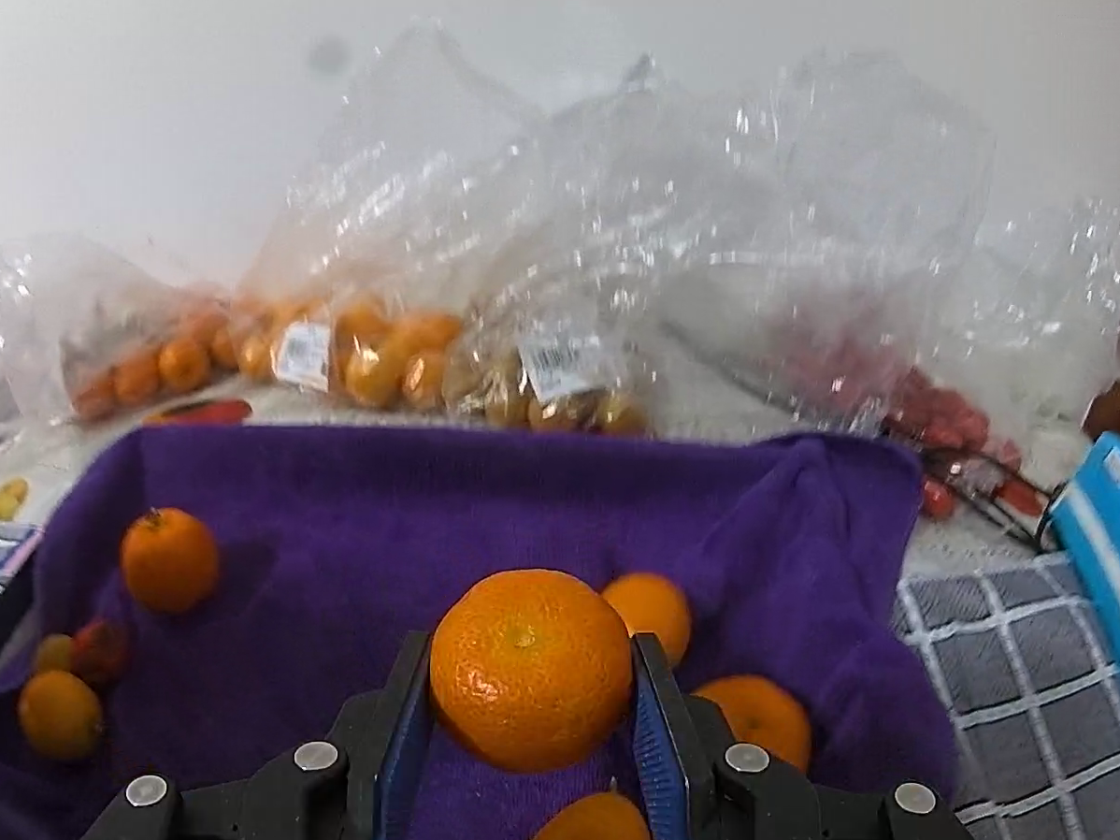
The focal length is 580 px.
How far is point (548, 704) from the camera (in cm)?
9.4
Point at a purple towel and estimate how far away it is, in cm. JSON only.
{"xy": [351, 537], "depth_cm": 23.3}
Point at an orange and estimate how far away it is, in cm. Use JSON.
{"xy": [528, 664], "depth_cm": 9.7}
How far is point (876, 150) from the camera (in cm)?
13.3
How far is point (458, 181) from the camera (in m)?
0.29
